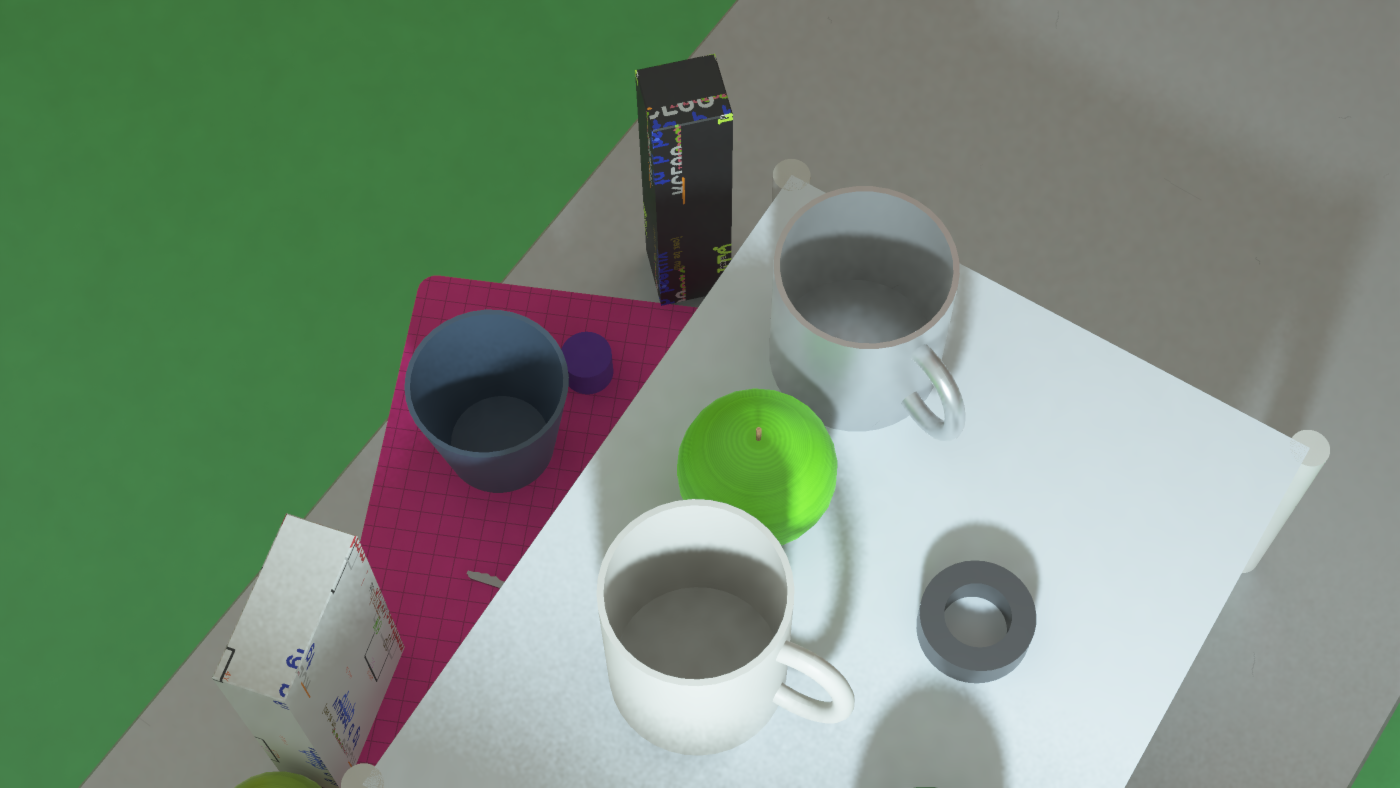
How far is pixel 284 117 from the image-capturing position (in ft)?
7.21

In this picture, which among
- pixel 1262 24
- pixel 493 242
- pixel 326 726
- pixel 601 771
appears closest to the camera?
pixel 601 771

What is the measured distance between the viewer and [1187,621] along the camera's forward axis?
1002 millimetres

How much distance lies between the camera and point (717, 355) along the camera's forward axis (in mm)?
1065

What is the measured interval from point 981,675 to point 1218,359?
343mm

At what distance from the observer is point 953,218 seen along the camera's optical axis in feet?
4.18

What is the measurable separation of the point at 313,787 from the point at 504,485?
20.5 centimetres

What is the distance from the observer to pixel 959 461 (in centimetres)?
103.8

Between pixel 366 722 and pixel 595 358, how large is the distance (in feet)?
0.81

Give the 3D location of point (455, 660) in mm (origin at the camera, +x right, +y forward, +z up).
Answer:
(-117, 996, -128)

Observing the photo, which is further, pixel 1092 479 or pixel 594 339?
pixel 594 339

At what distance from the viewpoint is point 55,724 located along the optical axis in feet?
6.28

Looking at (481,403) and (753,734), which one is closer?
(753,734)

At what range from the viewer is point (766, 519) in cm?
96.8

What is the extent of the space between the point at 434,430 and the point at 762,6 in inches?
14.66

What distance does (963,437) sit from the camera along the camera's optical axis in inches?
41.10

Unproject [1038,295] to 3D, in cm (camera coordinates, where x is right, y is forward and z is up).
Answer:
(20.4, 125.0, 5.9)

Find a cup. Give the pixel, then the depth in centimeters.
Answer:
[489, 397], 121.9 centimeters

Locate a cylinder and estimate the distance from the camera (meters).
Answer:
(588, 362), 1.207 meters
